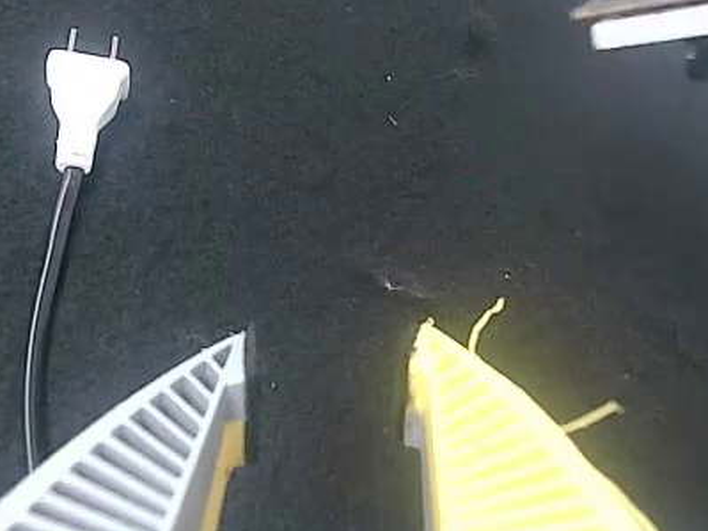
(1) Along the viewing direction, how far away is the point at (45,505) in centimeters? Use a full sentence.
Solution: The camera sees the point at (45,505) at a depth of 9 centimetres.
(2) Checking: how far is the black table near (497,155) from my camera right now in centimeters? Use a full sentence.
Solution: The estimated depth of the black table near (497,155) from the camera is 27 centimetres.
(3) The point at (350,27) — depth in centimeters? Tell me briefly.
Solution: The camera depth at the point at (350,27) is 29 centimetres.
